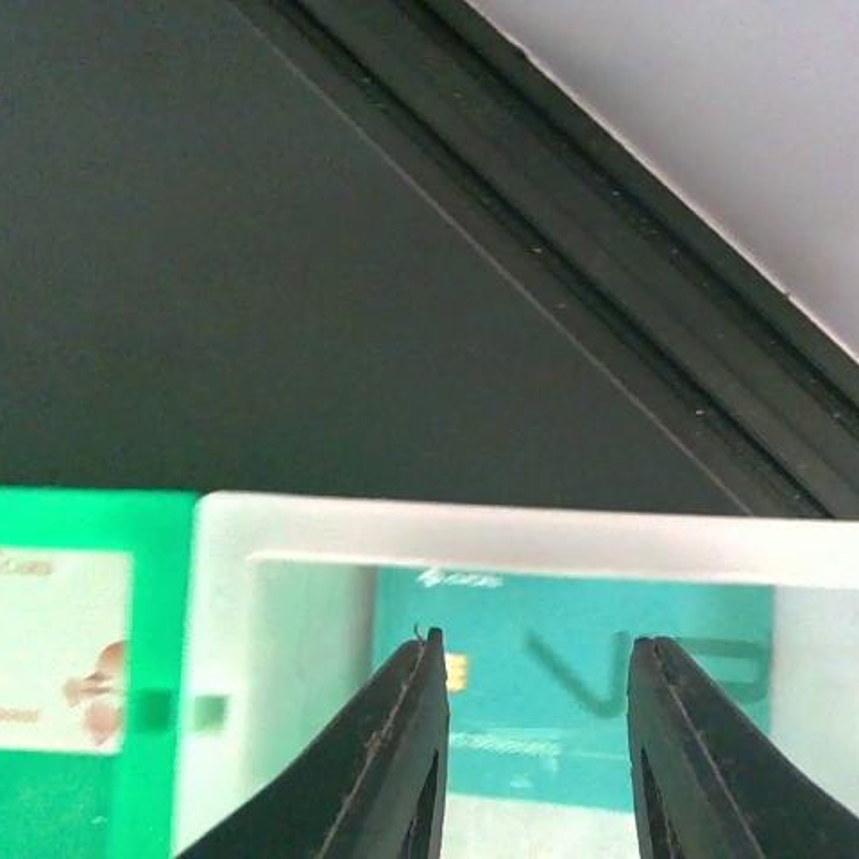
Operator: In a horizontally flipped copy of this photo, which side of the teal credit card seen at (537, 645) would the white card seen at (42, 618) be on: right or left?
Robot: right
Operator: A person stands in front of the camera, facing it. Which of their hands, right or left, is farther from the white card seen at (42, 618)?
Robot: left
